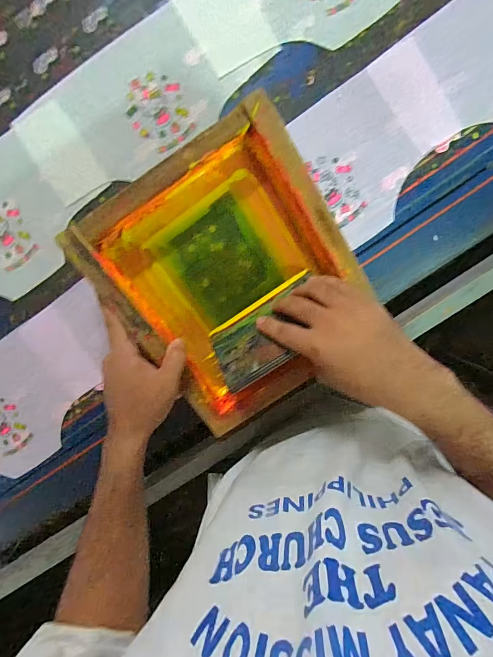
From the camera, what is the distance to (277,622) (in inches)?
8.59

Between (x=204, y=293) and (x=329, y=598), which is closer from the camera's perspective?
(x=329, y=598)

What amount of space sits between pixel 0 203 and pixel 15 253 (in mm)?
64

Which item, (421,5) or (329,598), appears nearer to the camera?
(329,598)

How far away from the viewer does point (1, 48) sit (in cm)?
42.6

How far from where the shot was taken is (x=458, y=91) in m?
0.408

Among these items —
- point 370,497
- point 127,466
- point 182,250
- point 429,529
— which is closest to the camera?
point 429,529

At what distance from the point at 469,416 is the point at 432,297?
9.05 inches

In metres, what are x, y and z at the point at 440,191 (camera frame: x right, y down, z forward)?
(0.238, -0.168, 0.428)

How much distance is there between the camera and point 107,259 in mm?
385

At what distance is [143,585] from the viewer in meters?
0.390

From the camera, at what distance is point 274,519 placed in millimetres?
308

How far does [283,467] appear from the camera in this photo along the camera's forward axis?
0.384 meters

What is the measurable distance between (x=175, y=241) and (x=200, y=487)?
407mm

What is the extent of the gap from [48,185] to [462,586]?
0.556m

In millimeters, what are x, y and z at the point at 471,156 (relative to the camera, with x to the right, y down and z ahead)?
(270, -207, 419)

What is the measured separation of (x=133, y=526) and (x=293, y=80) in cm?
53.9

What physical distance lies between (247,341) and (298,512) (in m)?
0.171

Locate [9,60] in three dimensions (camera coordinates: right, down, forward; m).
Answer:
(-0.291, -0.328, 0.428)

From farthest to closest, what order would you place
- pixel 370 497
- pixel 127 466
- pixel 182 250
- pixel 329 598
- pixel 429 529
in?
pixel 182 250, pixel 127 466, pixel 370 497, pixel 429 529, pixel 329 598

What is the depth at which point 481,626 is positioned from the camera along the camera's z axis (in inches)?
6.99

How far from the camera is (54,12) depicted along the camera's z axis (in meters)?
0.421
